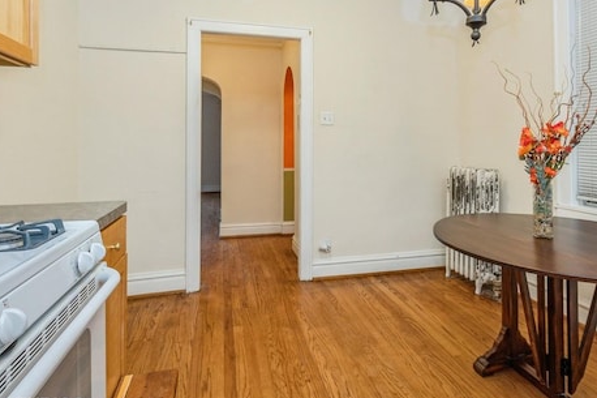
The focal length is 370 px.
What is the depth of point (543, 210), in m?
1.586
